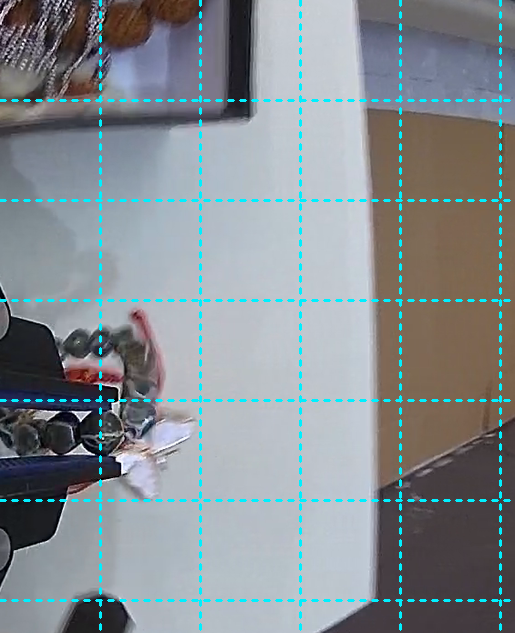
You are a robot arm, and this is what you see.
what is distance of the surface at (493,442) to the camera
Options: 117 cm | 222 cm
117 cm

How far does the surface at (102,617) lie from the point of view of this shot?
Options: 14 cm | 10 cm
14 cm

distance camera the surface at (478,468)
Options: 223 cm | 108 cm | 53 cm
108 cm

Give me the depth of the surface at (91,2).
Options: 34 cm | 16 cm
16 cm

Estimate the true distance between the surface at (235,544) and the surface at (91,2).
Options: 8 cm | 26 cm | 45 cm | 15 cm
26 cm

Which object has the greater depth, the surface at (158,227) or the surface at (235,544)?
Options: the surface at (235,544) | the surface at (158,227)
the surface at (235,544)

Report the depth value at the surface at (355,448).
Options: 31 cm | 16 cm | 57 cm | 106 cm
31 cm

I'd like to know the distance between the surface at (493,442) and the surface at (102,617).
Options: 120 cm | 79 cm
120 cm

